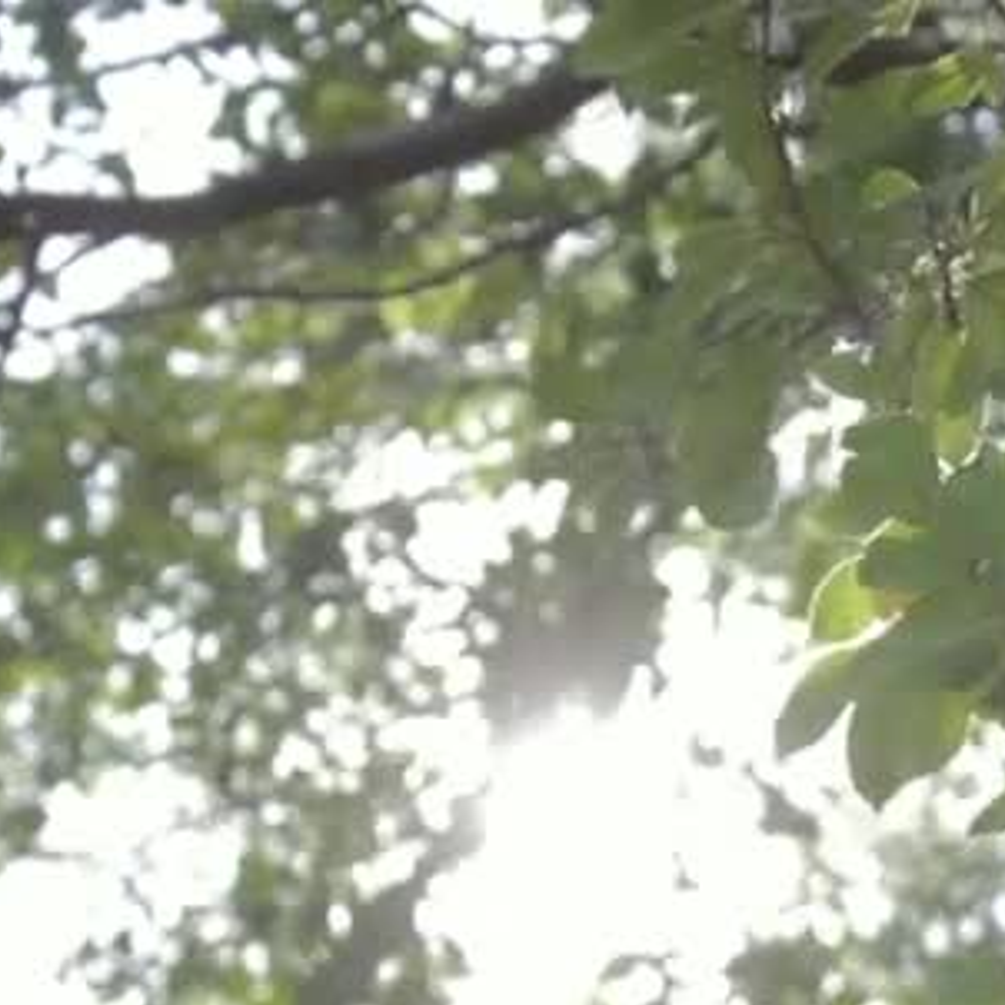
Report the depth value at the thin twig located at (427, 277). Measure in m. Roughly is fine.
1.9m
